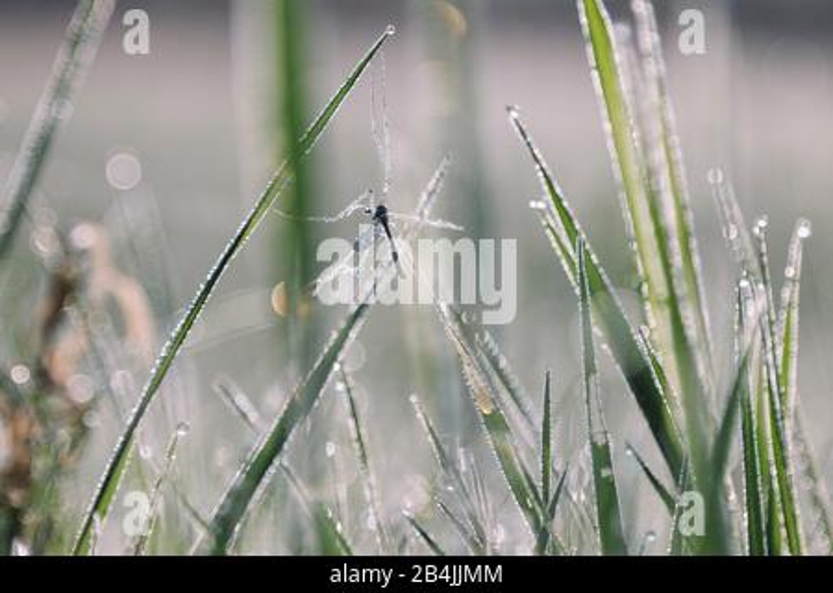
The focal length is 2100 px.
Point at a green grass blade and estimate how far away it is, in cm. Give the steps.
Pixel: (198, 304)
Endpoints: (73, 549), (387, 30)
Size in pixels = sqrt((387 - 73)^2 + (549 - 30)^2) = 607 px
Physical size ≈ 10.5 cm
Depth = focal length * physical size / size in pixels = 2100 * 10.5 / 607 = 36.3 cm
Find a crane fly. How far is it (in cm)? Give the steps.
Pixel: (378, 206)
Endpoints: (358, 275), (382, 54)
Size in pixels = sqrt((382 - 358)^2 + (275 - 54)^2) = 222 px
Physical size ≈ 4.2 cm
Depth = focal length * physical size / size in pixels = 2100 * 4.2 / 222 = 39.7 cm
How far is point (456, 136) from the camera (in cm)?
38.7
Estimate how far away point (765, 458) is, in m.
0.36
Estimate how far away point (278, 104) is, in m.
0.31
